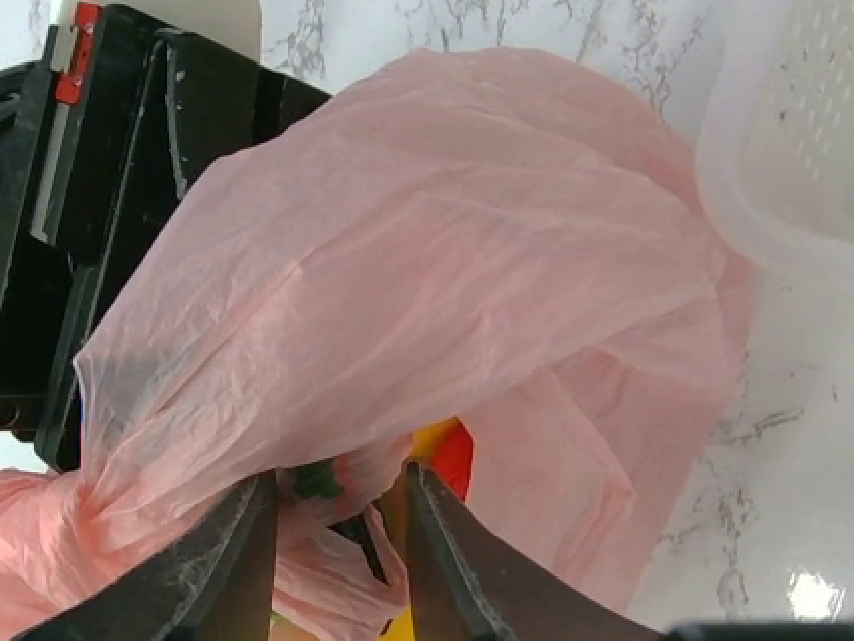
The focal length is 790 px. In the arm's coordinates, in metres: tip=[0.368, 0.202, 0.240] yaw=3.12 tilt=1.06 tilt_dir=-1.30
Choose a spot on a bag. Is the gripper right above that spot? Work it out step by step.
Bag: at (476, 242)
Spot straight below the gripper: (348, 486)
Gap right in the image ~ 0.024 m
Gap up in the image ~ 0.048 m
Image right, in the arm's axes = (cos(yaw), sin(yaw)) = (cos(3.12), sin(3.12)) = (-1.000, 0.022)
Image up, in the arm's axes = (-sin(yaw), cos(yaw)) = (-0.022, -1.000)
Move = gap right * image right + gap up * image up = 0.024 * (-1.000, 0.022) + 0.048 * (-0.022, -1.000) = (-0.025, -0.047) m
Target = tip + move = (0.368, 0.202) + (-0.025, -0.047) = (0.343, 0.155) m
Distance to move = sqrt((-0.025)**2 + (-0.047)**2) = 0.053 m
Lined up (within 0.02 m)? 0.053 >= 0.02, so no
